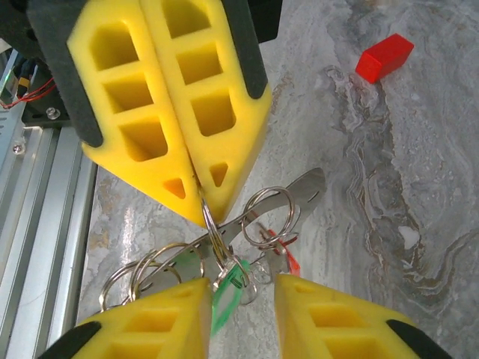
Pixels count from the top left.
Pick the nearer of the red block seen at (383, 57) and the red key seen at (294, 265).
the red key

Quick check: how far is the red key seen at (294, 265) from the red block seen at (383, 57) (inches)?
10.3 in

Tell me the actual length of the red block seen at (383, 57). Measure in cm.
6.8 cm

